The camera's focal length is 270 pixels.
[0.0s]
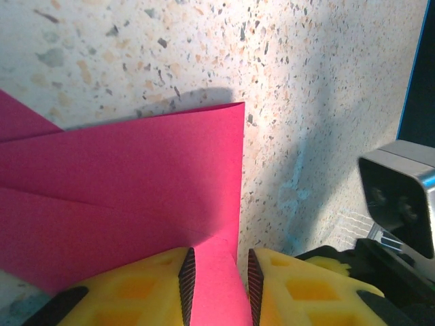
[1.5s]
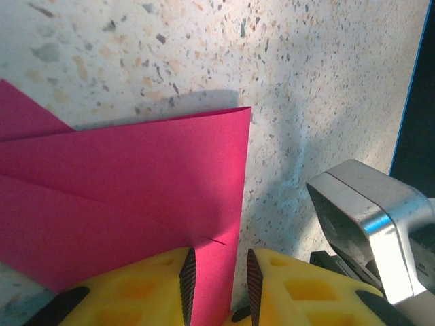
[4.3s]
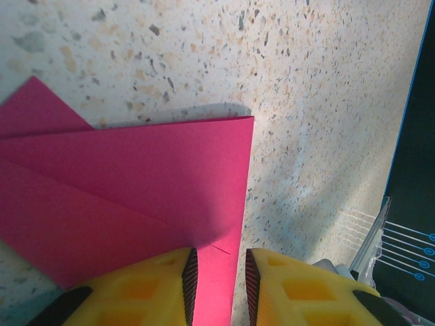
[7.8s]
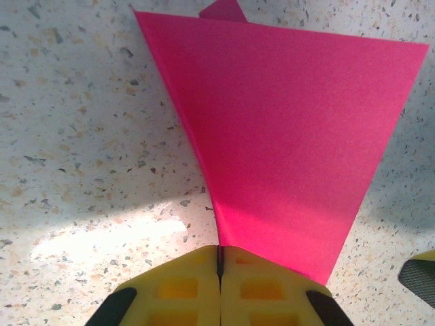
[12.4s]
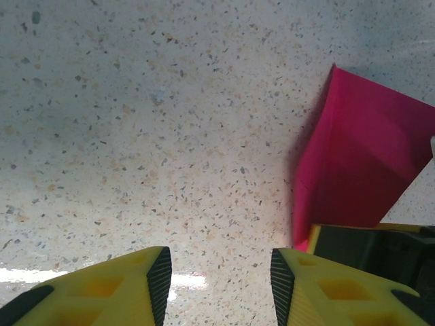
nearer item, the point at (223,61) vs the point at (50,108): the point at (50,108)
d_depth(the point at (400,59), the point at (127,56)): 10.1 cm
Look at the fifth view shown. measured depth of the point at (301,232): 20.9 cm
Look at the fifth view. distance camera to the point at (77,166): 13.5 cm
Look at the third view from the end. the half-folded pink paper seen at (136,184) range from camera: 7.1 cm
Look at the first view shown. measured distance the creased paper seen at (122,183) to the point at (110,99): 2.1 cm
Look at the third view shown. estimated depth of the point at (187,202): 8.7 cm
